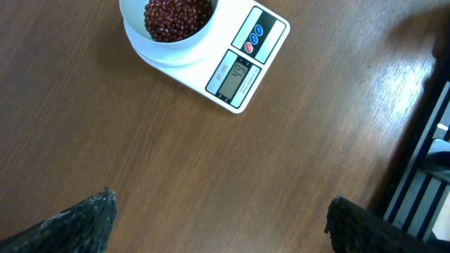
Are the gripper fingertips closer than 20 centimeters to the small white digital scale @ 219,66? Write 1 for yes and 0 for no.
0

